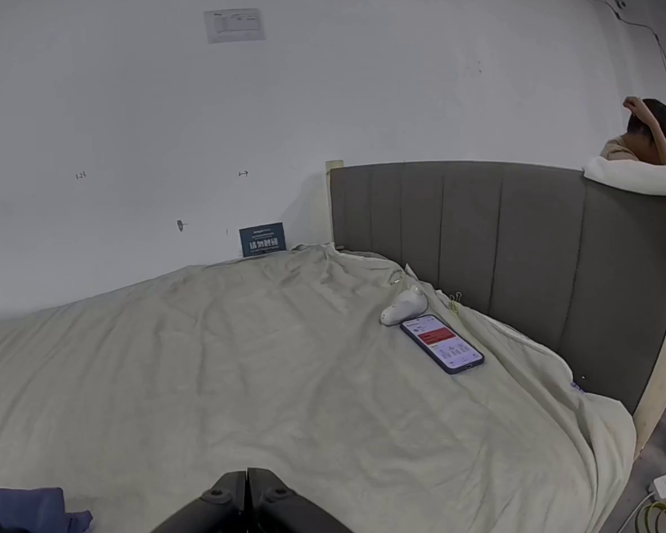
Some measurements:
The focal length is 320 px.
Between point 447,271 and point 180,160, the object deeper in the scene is point 180,160.
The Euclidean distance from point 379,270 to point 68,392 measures 30.0 inches.
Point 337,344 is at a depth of 21.3 inches.
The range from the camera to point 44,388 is 15.5 inches.
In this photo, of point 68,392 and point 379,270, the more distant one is point 379,270.
